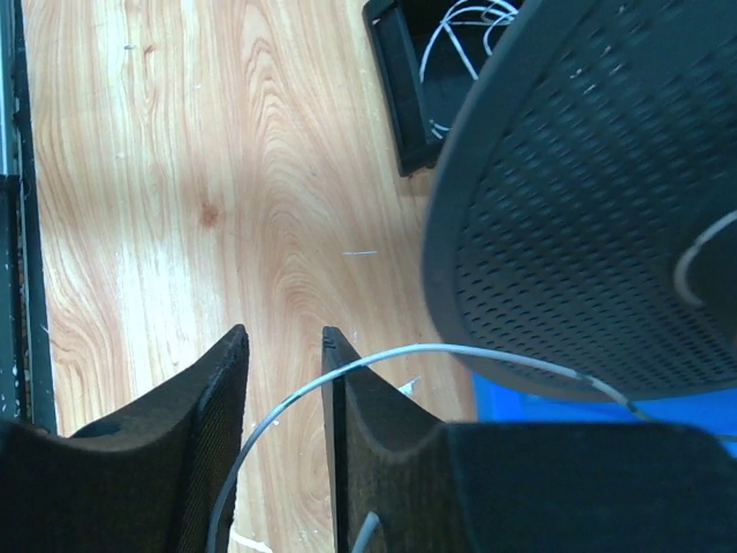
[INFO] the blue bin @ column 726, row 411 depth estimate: 9.6 in
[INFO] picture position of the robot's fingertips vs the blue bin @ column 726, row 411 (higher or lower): higher
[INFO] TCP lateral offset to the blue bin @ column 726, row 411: right by 8.5 in
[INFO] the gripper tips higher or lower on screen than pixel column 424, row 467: higher
